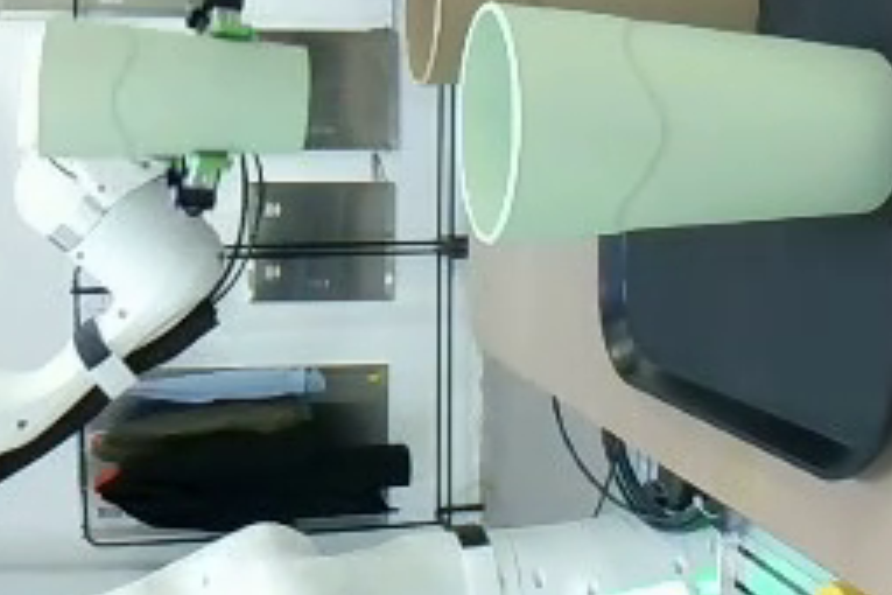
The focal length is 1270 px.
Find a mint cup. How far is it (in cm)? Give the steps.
Pixel: (606, 124)
Edges: (680, 26), (680, 225)
Span in the image = 225 - 26 = 199 px
Physical span ≈ 7.2 cm
Depth = focal length * physical span / span in the image = 1270 * 7.2 / 199 = 45.9 cm
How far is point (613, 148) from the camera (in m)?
0.43
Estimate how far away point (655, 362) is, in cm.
72.0
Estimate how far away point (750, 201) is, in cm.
46.2
